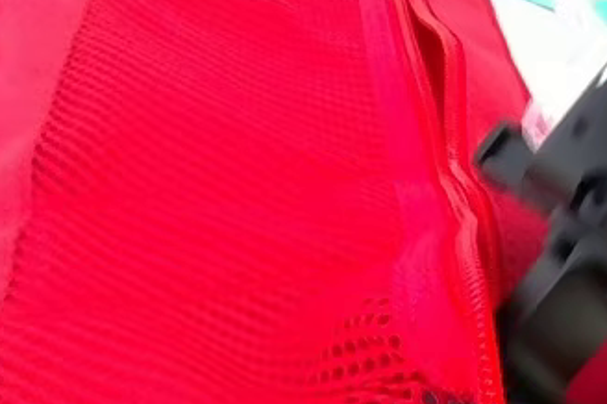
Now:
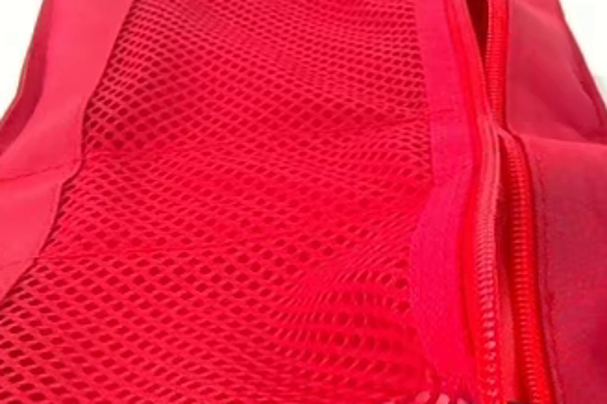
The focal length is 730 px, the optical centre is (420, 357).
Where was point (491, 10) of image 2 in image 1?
[446, 55]
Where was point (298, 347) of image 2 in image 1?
out of view
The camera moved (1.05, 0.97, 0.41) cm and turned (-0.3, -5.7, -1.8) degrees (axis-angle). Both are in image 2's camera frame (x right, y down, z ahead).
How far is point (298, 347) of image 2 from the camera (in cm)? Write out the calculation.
Same point in image 1: out of view, so can't triangulate
Depth by eye ~ 12.4 cm
